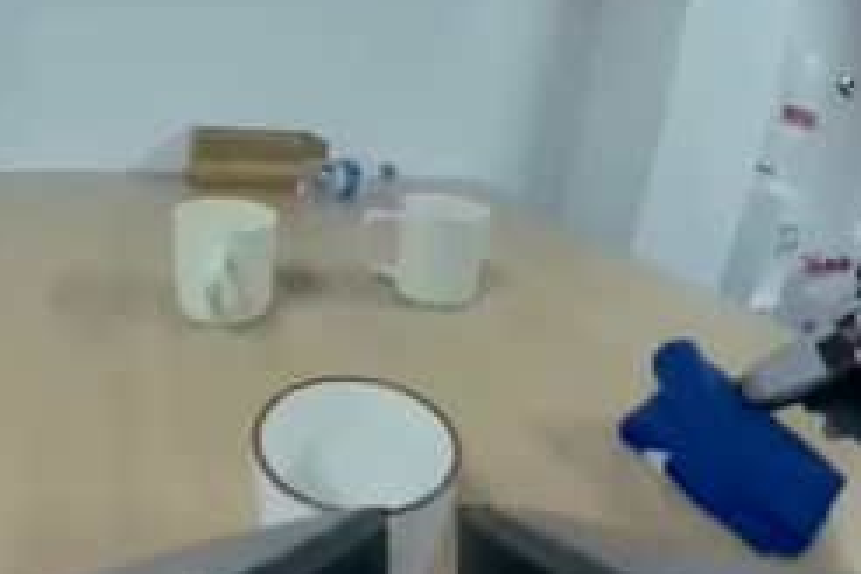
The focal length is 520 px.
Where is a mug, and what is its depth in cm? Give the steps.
Pixel: (225, 236)
Endpoints: (176, 262), (274, 262)
Span in pixels = 274 − 176 = 98 px
Physical span ≈ 7.9 cm
Depth = focal length × physical span / span in pixels = 520 × 7.9 / 98 = 41.9 cm
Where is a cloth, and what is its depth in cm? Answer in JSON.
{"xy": [722, 449], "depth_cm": 28.8}
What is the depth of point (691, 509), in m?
0.29
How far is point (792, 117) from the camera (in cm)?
142.1
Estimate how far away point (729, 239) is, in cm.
135.4
